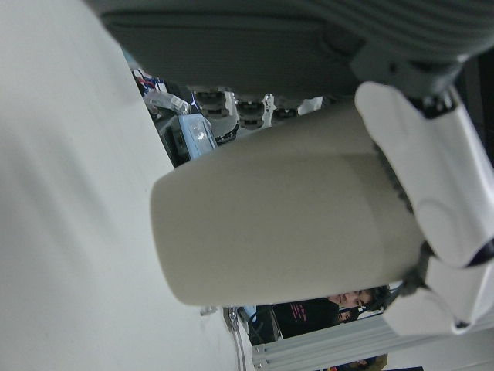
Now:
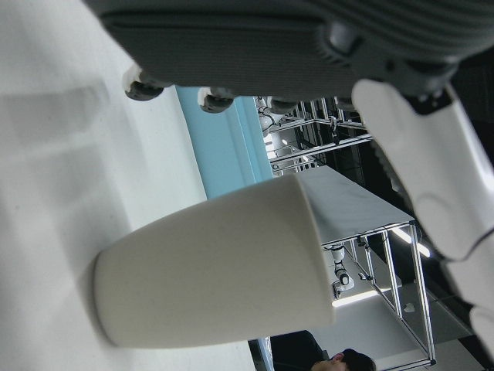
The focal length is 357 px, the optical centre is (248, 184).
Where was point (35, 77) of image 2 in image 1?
out of view
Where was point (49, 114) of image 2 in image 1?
out of view
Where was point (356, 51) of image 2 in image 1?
on the gripper
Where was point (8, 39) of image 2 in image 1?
out of view
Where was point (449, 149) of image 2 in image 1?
moved
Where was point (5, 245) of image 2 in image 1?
out of view
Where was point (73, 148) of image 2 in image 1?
out of view
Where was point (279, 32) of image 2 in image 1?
on the gripper
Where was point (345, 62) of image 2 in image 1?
on the gripper
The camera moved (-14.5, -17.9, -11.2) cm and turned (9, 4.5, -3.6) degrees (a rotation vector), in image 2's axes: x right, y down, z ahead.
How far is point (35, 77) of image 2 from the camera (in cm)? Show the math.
Match in image 1: out of view, so can't triangulate
Depth ≈ 16.3 cm
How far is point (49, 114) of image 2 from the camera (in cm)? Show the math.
Match in image 1: out of view, so can't triangulate
Depth ≈ 16.8 cm
